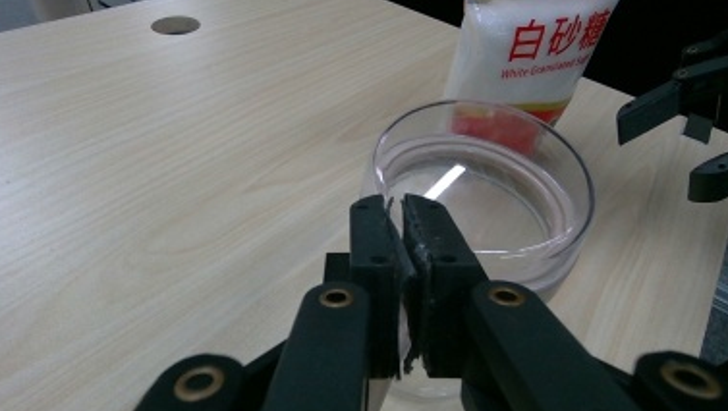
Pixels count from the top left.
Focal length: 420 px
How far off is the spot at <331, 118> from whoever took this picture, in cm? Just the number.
34.6
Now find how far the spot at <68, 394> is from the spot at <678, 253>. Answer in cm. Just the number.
34.9
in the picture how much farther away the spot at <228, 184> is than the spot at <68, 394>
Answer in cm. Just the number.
10.0
